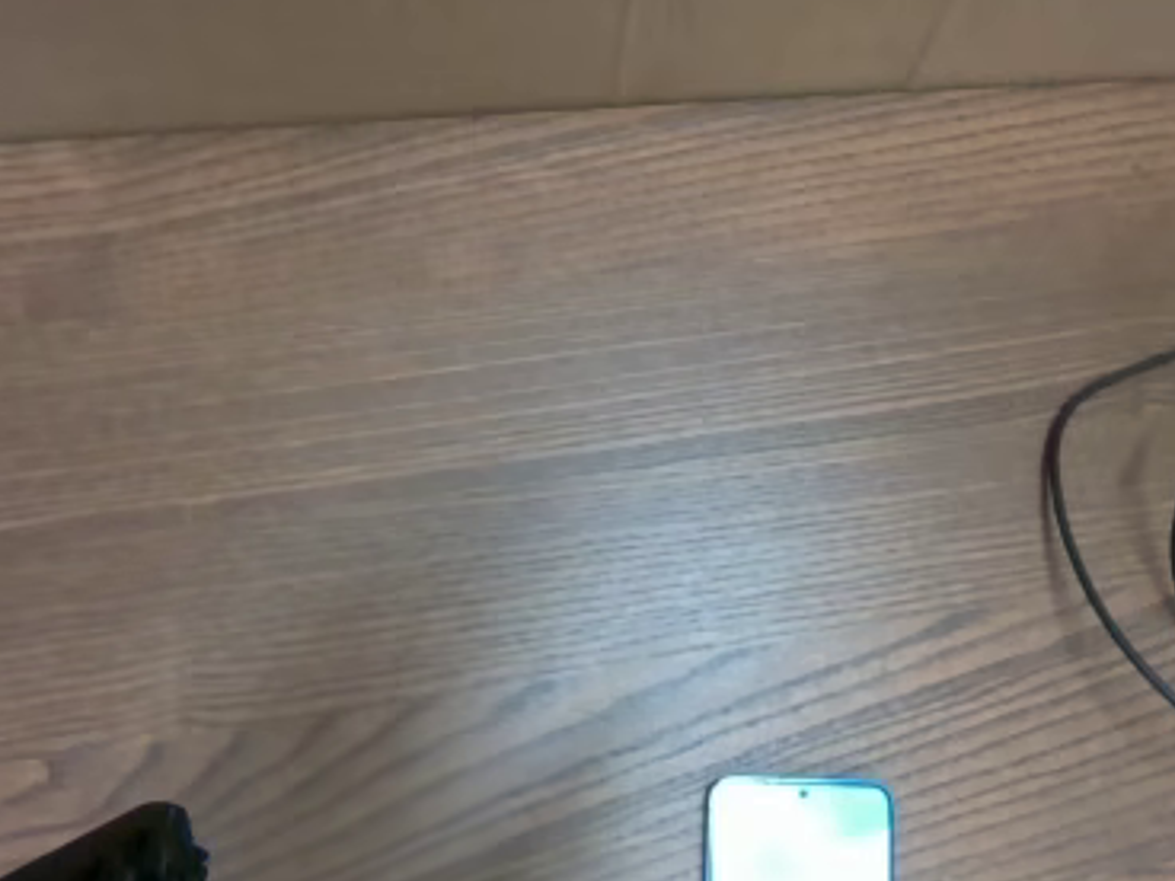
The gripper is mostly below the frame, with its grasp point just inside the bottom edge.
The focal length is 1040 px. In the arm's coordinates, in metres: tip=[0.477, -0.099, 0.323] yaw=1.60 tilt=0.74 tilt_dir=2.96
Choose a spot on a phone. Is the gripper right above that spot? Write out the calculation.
Phone: at (799, 863)
Spot straight below the gripper: (541, 790)
Gap right in the image ~ 0.102 m
Gap up in the image ~ -0.027 m
Image right, in the arm's axes = (cos(yaw), sin(yaw)) = (cos(1.60), sin(1.60)) = (-0.029, 1.000)
Image up, in the arm's axes = (-sin(yaw), cos(yaw)) = (-1.000, -0.029)
Move = gap right * image right + gap up * image up = 0.102 * (-0.029, 1.000) + (-0.027) * (-1.000, -0.029) = (0.024, 0.103) m
New position = tip + move = (0.477, -0.099) + (0.024, 0.103) = (0.501, 0.004) m
Distance to move = sqrt(0.024**2 + 0.103**2) = 0.106 m
Lined up (within 0.02 m)? 0.106 >= 0.02, so no
